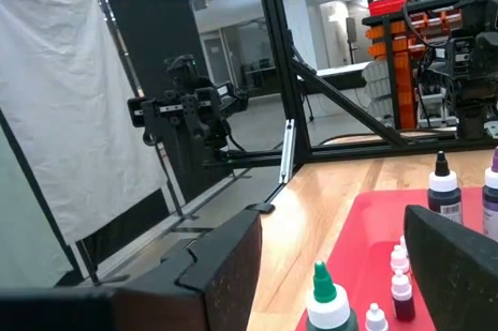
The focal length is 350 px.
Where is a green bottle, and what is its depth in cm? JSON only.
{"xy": [332, 321], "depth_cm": 22.8}
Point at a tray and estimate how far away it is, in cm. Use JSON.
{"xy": [375, 223], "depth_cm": 43.5}
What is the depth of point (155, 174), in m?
1.87
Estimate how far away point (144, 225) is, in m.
1.83
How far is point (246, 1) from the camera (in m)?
3.69
